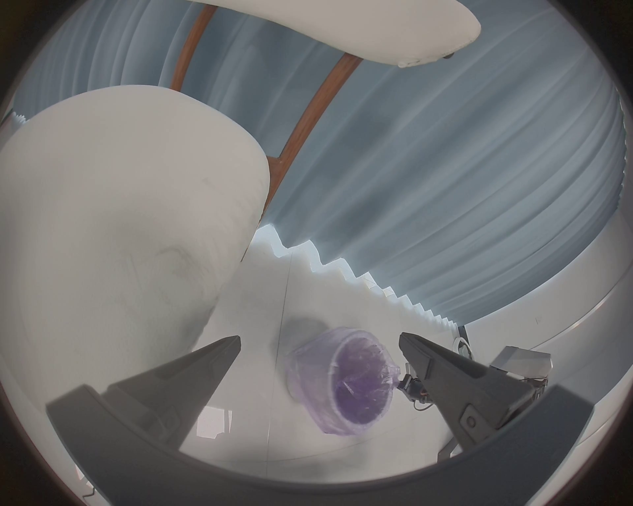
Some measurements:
**Tell which is farther away: the spot at (315, 393) or the spot at (280, 393).**
The spot at (280, 393).

**need distance the spot at (190, 135) to the spot at (315, 393)
Use m.**
0.483 m.

**is the spot at (190, 135) closer than 0.09 m to the camera**
No.

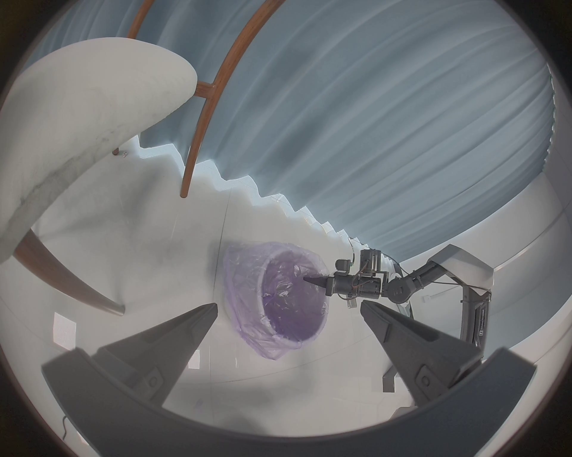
**Tell which is farther away: the spot at (351, 286) or the spot at (247, 136).**
The spot at (247, 136).

**need distance the spot at (302, 198) to the spot at (247, 136)
Use m.**
0.435 m.

**is the spot at (302, 198) closer than 1.8 m to the camera**
Yes.

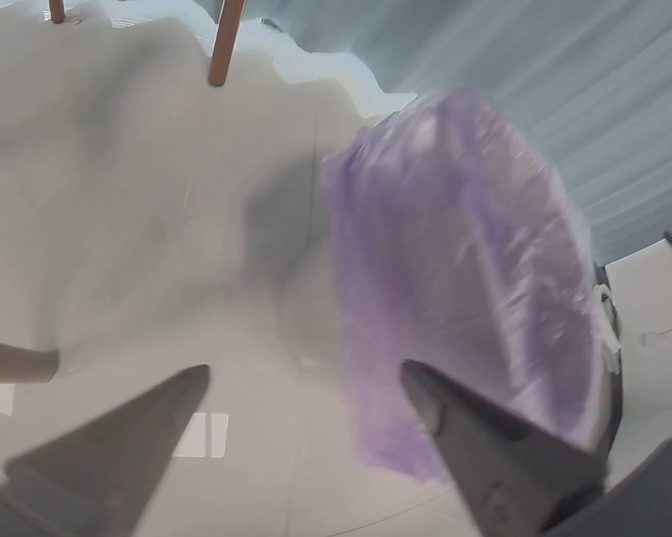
**Tell which is farther away: the spot at (82, 340) or the spot at (198, 87).**
The spot at (198, 87).

**need distance the spot at (323, 225) to the spot at (82, 340)
Use m.**
0.313 m.

**is the spot at (323, 225) closer than 0.6 m to the camera**
Yes.

